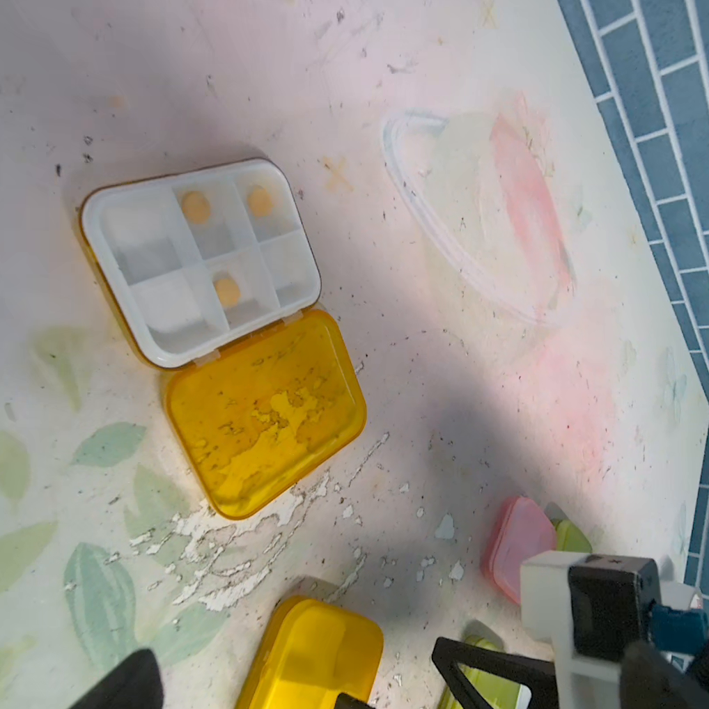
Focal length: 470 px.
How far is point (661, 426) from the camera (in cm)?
67.2
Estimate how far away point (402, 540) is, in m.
0.31
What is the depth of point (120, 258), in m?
0.19
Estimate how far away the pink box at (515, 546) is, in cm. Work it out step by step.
Actual size ≈ 7.0 cm
Endpoints: (493, 582), (540, 509)
Apparent size = √((540 - 493)² + (582 - 509)²) = 87 px
Distance from the camera = focal length · actual size / apparent size = 470 · 7.0 / 87 = 37.8 cm
